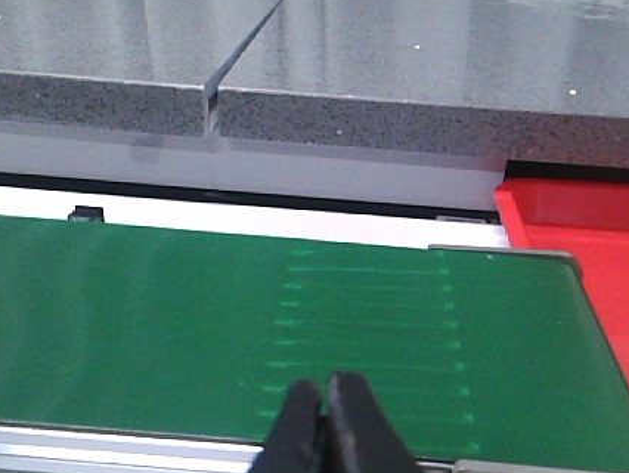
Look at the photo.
**Question:** Which is the far one, the point at (307, 441) or the point at (442, 388)?
[a] the point at (307, 441)
[b] the point at (442, 388)
**Answer:** b

**Question:** nearer the camera? the point at (505, 166) or the point at (548, 256)
[a] the point at (505, 166)
[b] the point at (548, 256)
**Answer:** b

**Question:** What's the distance to the point at (298, 262) from the camera position?
[a] 362 mm
[b] 640 mm
[c] 205 mm
[d] 116 mm
**Answer:** a

**Question:** please estimate depth for the point at (334, 172)
[a] 367 mm
[b] 558 mm
**Answer:** b

**Question:** depth from camera for the point at (290, 216)
[a] 351 mm
[b] 558 mm
**Answer:** b

